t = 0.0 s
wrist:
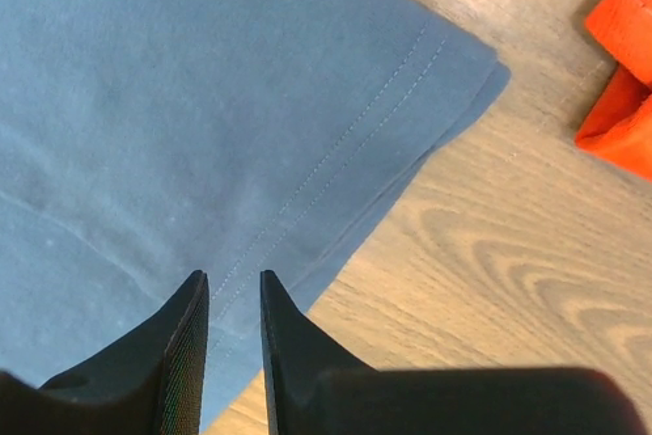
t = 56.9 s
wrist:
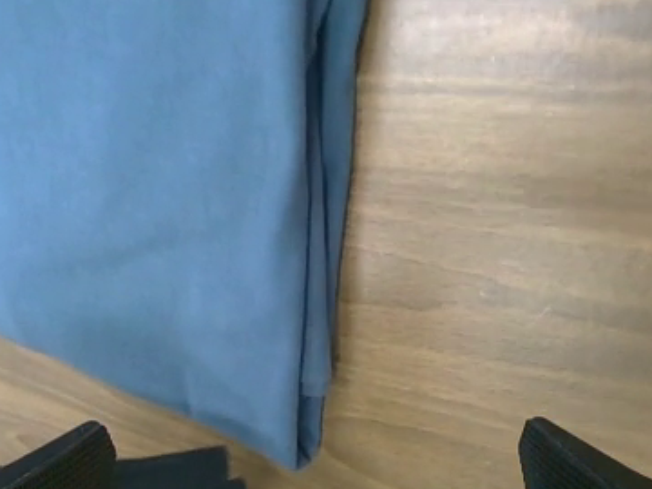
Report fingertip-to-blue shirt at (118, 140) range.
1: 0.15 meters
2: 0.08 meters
1
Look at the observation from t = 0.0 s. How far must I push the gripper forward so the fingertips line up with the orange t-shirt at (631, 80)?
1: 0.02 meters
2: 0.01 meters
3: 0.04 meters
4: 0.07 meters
3
